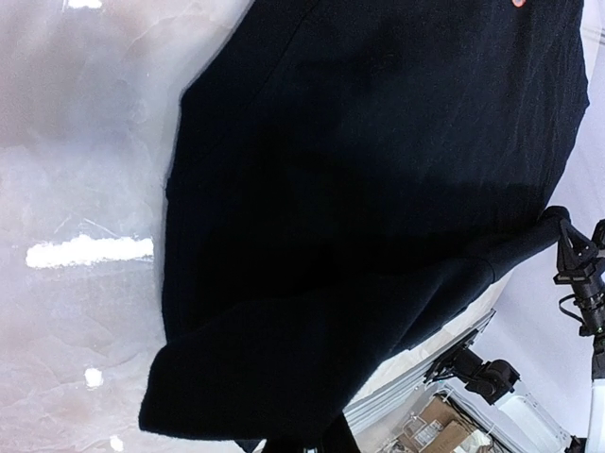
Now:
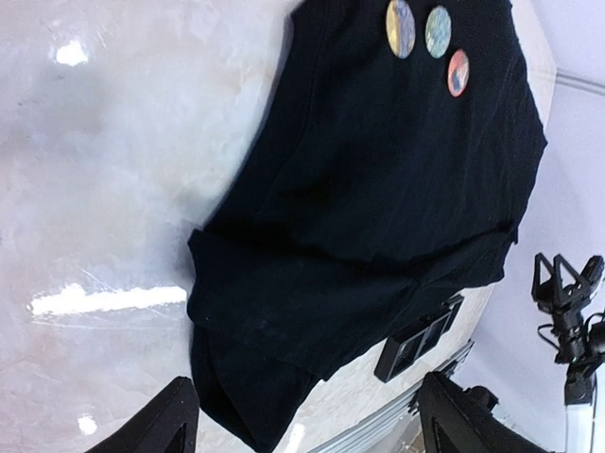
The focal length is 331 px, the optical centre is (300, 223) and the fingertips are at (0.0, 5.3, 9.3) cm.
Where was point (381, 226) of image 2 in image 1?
[432, 139]
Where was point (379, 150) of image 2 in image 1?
[436, 33]
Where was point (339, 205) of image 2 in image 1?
[385, 91]
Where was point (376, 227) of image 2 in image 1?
[427, 141]
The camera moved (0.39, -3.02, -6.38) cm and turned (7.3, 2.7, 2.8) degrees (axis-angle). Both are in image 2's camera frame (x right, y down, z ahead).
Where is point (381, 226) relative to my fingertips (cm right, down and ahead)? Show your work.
In image 1: (432, 139)
Lens distortion: too large to triangulate
Depth by eye ~ 24.7 cm
Right of the camera ~ 6.2 cm
Down from the camera ~ 0.2 cm
Offset = (right, down, depth) - fingertips = (6.2, 0.2, 24.7) - (0.0, 5.3, 9.3) = (6.2, -5.1, 15.4) cm
Would the fingertips close on that exact spot? no
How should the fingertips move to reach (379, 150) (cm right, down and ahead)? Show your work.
In image 1: (436, 33)
Lens distortion: too large to triangulate
Depth by eye ~ 21.5 cm
Right of the camera ~ 5.3 cm
Down from the camera ~ -4.9 cm
Offset = (right, down, depth) - fingertips = (5.3, -4.9, 21.5) - (0.0, 5.3, 9.3) = (5.3, -10.2, 12.2) cm
Would the fingertips close on that exact spot? no
